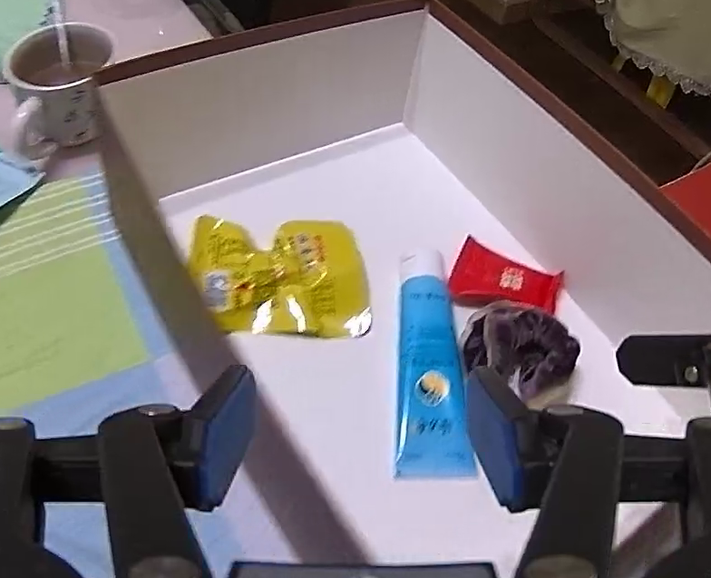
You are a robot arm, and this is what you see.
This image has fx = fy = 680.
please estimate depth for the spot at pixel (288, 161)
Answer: 0.483 meters
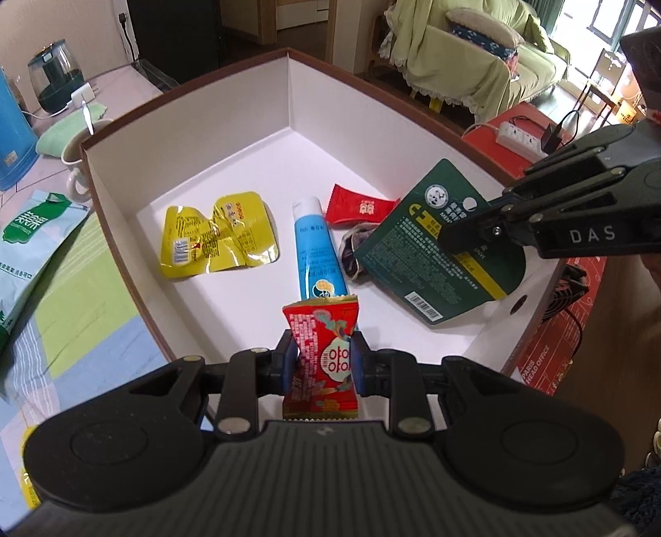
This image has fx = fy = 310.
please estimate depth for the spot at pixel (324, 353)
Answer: 0.144 meters
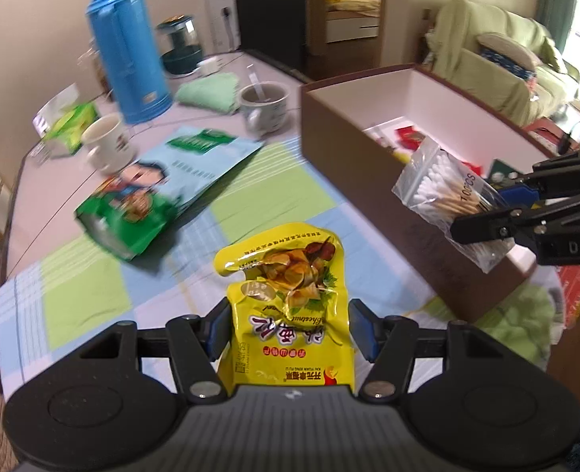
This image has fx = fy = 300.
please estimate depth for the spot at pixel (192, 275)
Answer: 0.329 meters
